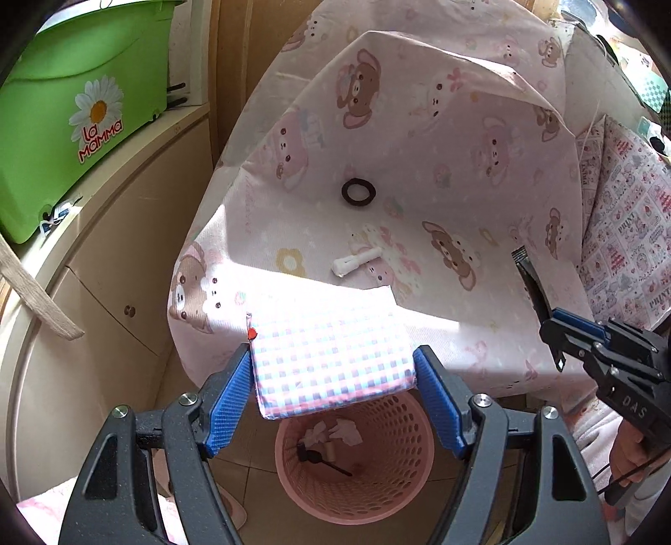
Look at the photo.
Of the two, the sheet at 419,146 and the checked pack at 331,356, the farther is the sheet.
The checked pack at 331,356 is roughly 49 mm across.
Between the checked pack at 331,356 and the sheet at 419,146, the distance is 263 mm.
